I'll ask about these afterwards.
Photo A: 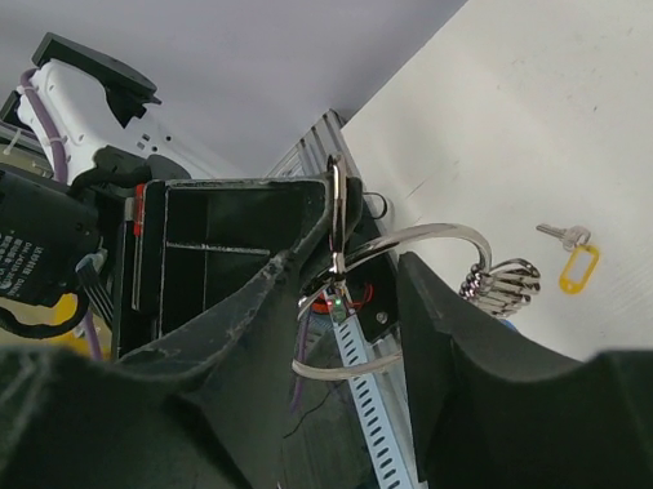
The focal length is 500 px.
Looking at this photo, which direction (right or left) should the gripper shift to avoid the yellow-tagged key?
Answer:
Left.
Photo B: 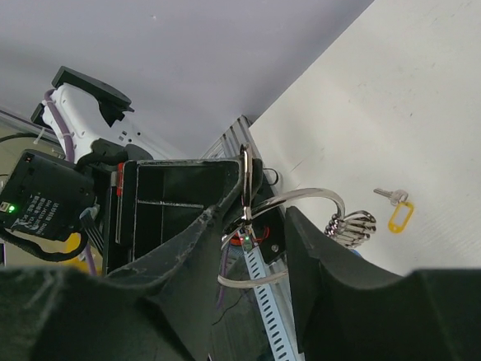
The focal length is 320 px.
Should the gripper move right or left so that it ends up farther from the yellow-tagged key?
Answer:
Left.
